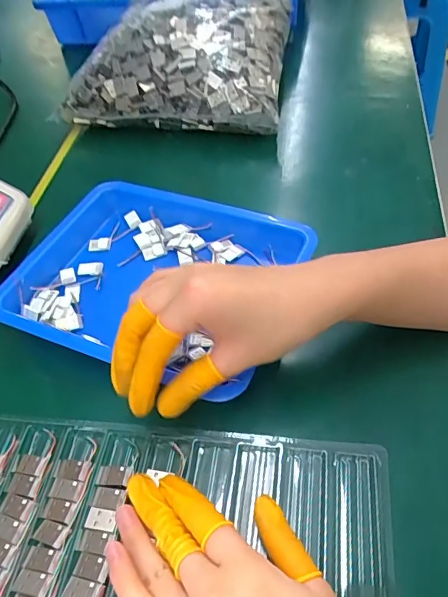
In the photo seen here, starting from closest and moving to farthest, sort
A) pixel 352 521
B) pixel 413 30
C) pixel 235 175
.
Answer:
1. pixel 352 521
2. pixel 235 175
3. pixel 413 30

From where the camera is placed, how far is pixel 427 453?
27.8 centimetres

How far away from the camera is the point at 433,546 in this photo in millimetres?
238

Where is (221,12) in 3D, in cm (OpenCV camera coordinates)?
(-0.2, -28.7, 48.7)

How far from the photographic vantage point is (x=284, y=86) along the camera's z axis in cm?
57.0

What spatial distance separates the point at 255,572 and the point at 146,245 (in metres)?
0.277

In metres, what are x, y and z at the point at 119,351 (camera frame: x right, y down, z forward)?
(-0.061, 0.032, 0.271)

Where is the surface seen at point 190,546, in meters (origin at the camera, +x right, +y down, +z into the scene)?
(-0.017, 0.124, 0.220)

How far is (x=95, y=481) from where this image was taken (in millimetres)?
275

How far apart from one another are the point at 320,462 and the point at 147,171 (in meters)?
0.400

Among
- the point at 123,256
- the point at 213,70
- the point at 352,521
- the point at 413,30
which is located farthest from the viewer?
the point at 413,30

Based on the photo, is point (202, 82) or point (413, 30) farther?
point (413, 30)

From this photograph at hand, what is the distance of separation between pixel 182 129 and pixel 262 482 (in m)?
0.380

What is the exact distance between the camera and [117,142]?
21.09 inches

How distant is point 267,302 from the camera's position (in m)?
0.247

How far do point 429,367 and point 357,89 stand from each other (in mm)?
378

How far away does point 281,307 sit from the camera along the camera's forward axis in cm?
24.9

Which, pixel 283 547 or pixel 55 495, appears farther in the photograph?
pixel 55 495

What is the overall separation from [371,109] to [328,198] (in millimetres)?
130

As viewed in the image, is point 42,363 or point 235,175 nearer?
point 42,363

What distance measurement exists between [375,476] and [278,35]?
474mm

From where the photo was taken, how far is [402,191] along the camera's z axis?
44.3 cm

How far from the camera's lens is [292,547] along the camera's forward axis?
221mm
